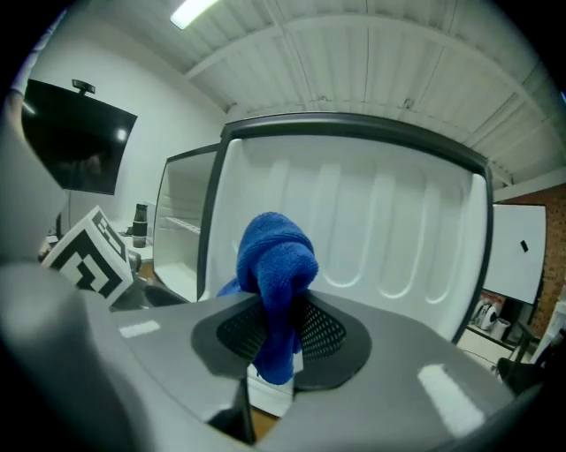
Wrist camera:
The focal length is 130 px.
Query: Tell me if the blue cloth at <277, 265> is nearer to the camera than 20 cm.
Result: Yes
